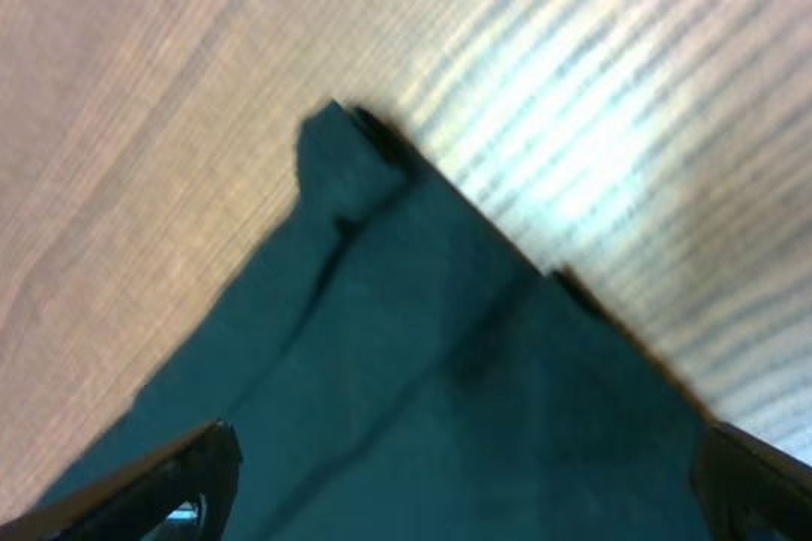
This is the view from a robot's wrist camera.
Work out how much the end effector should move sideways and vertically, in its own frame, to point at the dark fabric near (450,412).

The gripper should go 1 cm left and 6 cm down.

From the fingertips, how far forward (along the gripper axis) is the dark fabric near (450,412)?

Around 8 cm forward.

